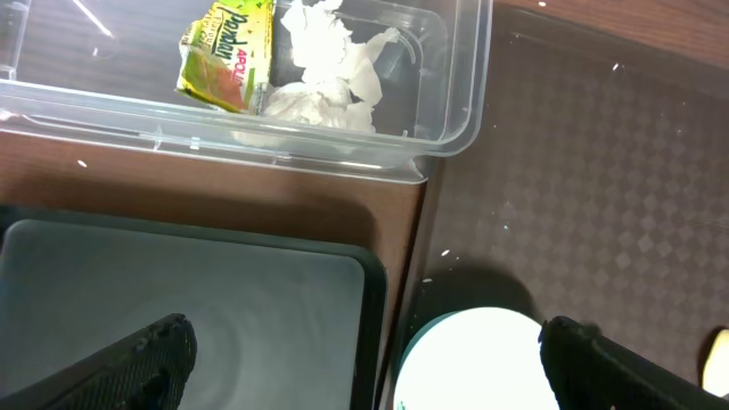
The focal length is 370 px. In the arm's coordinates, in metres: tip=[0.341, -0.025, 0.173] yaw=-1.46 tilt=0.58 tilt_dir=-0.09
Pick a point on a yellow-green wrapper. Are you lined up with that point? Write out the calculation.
Yellow-green wrapper: pixel (226, 39)
Where the gripper would land: (333, 279)
Gap right in the image ≈ -0.080 m
Gap up in the image ≈ 0.167 m
Image right, in the arm's axes = (cos(yaw), sin(yaw)) = (cos(-1.46), sin(-1.46)) = (0.111, -0.994)
Image up, in the arm's axes = (-sin(yaw), cos(yaw)) = (0.994, 0.111)
Move = gap right × image right + gap up × image up = -0.080 × (0.111, -0.994) + 0.167 × (0.994, 0.111) = (0.157, 0.098) m
New position = tip + move = (0.341, -0.025) + (0.157, 0.098) = (0.498, 0.073) m
Length of the move = √(0.157² + 0.098²) = 0.185 m
Lined up (within 0.02 m)? 0.185 ≥ 0.02, so no
